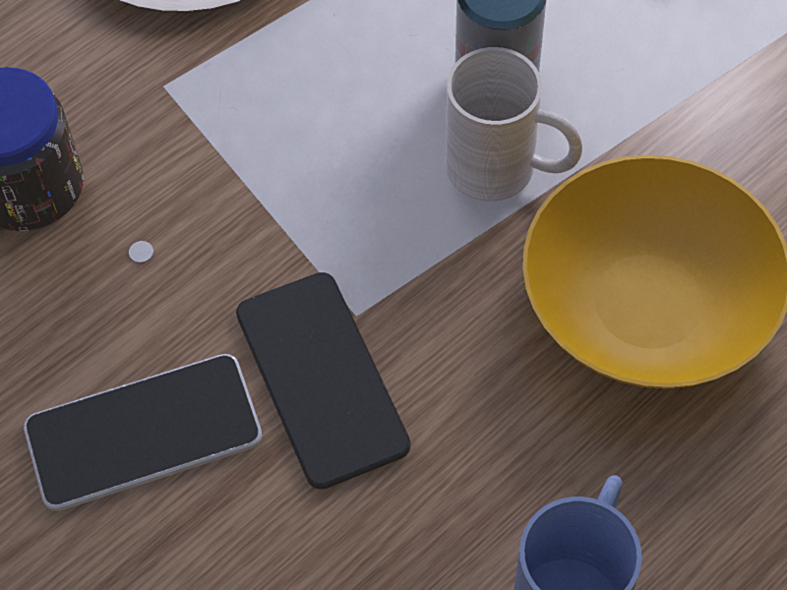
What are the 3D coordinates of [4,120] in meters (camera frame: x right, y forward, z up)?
(-0.279, 1.186, 0.125)

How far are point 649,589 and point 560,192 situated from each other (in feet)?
0.96

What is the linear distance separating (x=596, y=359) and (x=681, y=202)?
0.15 metres

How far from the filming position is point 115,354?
1.21 m

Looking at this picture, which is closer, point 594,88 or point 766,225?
point 766,225

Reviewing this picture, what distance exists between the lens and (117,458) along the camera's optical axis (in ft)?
3.80

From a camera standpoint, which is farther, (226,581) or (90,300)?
(90,300)

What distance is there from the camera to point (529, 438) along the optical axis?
46.02 inches

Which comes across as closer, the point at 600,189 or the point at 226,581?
the point at 226,581

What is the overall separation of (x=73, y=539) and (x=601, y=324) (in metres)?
0.41

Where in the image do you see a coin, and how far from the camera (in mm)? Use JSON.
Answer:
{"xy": [141, 252], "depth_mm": 1246}

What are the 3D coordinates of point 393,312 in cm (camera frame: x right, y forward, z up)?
(0.0, 122.0, -1.3)

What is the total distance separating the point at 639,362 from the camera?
1189 millimetres

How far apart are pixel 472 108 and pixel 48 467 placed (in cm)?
41.6

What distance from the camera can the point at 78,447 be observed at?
3.812 ft

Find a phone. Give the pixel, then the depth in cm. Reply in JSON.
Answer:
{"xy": [142, 432], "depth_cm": 116.7}

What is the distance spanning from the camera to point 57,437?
116.6 cm

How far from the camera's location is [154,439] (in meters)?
1.16

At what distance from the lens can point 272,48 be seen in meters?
1.34
